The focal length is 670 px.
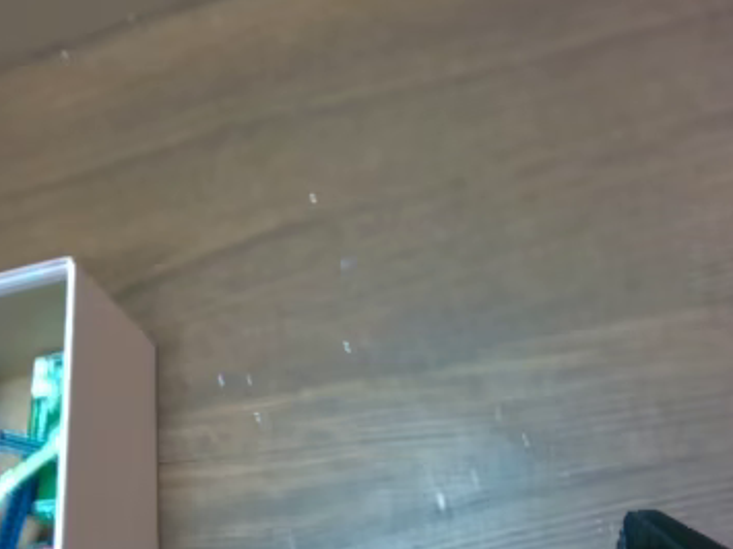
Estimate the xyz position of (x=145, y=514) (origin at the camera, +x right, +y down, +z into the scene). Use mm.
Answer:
(-113, 124, 328)

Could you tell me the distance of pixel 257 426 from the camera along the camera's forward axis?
366 mm

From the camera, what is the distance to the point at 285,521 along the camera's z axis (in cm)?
33.7

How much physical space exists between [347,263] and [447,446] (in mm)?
127

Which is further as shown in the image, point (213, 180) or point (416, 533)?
point (213, 180)

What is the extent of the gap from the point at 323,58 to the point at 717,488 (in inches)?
14.75

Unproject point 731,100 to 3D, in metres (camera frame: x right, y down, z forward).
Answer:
(0.216, -0.104, 0.432)

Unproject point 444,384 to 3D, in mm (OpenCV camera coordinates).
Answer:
(41, 59, 364)

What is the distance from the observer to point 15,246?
46.3 cm

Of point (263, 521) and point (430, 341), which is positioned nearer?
point (263, 521)

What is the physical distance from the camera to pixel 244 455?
35.8 centimetres

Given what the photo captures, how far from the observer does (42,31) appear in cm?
56.3

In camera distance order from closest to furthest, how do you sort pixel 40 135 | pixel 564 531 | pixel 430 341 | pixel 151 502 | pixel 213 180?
pixel 564 531
pixel 151 502
pixel 430 341
pixel 213 180
pixel 40 135

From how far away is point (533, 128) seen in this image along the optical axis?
0.444 metres

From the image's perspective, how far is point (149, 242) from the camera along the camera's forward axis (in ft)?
1.462

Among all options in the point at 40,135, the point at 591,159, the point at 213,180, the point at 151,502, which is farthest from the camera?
the point at 40,135

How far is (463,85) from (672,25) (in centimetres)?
13.8

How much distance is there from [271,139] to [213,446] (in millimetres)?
224

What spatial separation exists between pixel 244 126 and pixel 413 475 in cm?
28.0

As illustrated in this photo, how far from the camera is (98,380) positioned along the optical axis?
308 mm

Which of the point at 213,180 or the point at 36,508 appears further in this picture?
the point at 213,180

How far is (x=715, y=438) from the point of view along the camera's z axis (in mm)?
332

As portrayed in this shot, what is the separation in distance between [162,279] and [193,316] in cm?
3.9
